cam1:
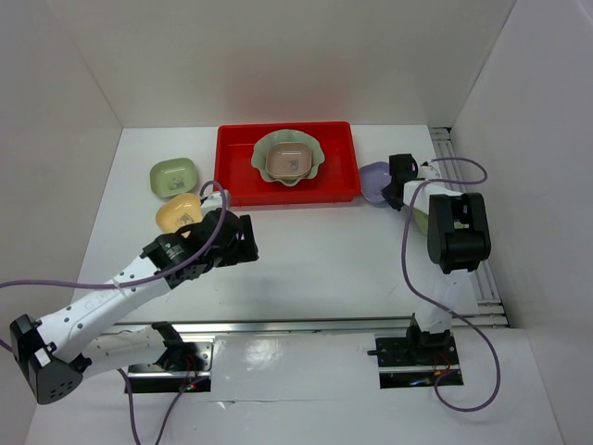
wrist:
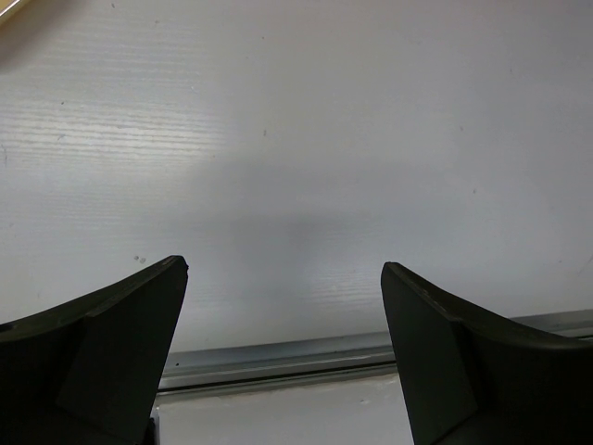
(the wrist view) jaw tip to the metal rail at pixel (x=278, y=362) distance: 21 cm
